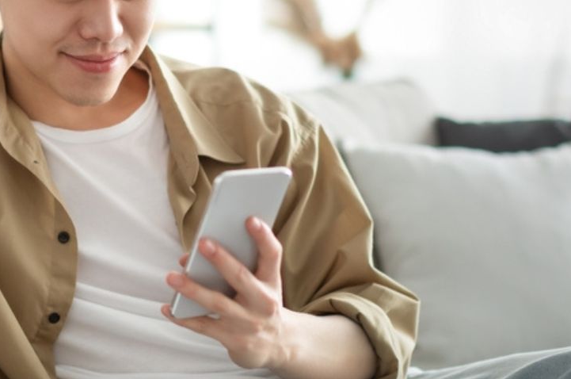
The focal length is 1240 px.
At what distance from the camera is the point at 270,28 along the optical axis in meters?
4.99

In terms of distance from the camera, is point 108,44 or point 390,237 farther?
point 390,237

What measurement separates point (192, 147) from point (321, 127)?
0.66 ft

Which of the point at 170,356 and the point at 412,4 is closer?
the point at 170,356

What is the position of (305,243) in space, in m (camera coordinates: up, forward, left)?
(-0.07, 1.56, -0.02)

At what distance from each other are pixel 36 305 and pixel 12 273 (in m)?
0.05

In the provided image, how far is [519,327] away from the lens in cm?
208

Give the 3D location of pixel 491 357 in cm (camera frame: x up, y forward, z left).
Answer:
(-27, 208, -34)

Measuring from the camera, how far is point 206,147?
155 cm

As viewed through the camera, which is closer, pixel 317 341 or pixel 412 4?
pixel 317 341

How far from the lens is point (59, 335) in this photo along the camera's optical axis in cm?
144

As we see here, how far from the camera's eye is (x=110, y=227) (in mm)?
1504

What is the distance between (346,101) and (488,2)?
3125 mm

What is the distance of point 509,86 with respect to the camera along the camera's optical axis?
17.7 ft

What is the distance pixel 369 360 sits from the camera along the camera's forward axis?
1.45 meters

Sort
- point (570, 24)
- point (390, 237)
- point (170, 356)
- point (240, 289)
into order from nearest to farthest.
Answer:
1. point (240, 289)
2. point (170, 356)
3. point (390, 237)
4. point (570, 24)

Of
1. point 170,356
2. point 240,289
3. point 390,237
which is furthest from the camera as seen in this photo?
point 390,237

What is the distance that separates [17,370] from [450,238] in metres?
0.97

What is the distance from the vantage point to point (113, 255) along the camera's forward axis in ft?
4.88

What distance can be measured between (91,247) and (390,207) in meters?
0.79

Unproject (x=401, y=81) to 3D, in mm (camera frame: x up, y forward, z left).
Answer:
(227, 2629, -242)

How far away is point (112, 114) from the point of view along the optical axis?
159 centimetres

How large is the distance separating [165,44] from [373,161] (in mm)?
3472
